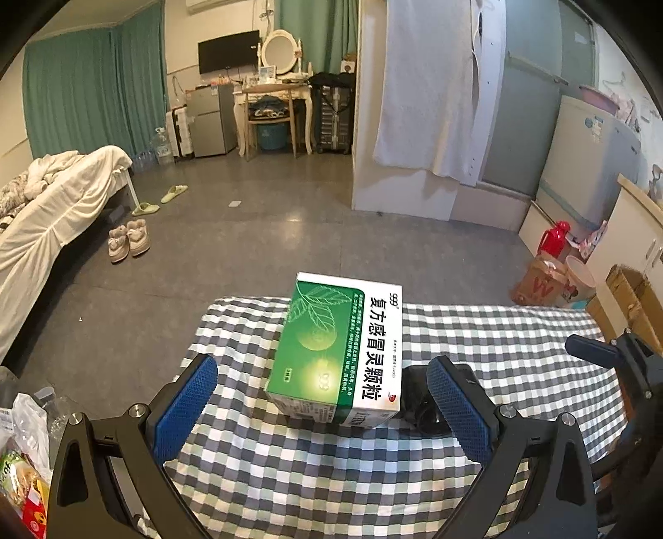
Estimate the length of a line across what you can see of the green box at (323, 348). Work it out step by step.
Physical size ≈ 7.3 cm
Endpoints: (279, 342), (401, 359)
Apparent size = √((401 - 279)² + (359 - 342)²) = 123 px
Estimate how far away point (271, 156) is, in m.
2.183
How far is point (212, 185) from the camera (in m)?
1.732
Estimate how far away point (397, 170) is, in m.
1.196
